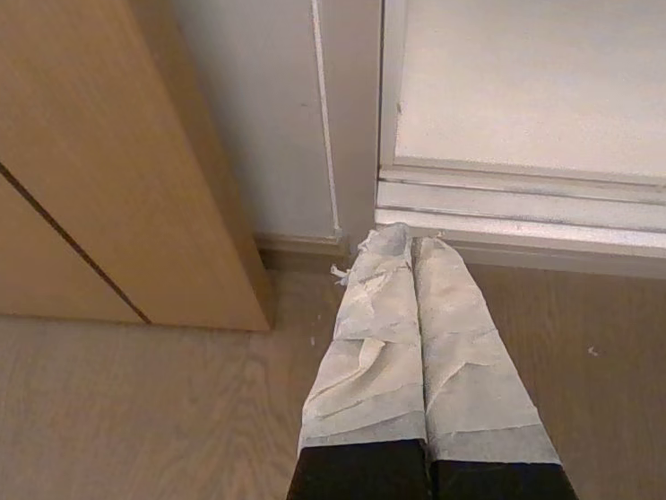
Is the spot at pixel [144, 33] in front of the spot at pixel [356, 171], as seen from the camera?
yes
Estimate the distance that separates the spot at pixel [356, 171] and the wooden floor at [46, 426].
0.502 m
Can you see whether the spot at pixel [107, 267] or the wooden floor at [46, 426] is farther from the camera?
the wooden floor at [46, 426]
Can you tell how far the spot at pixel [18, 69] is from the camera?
0.358 m
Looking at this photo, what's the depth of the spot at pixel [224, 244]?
0.541 m
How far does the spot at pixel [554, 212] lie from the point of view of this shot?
0.759 m
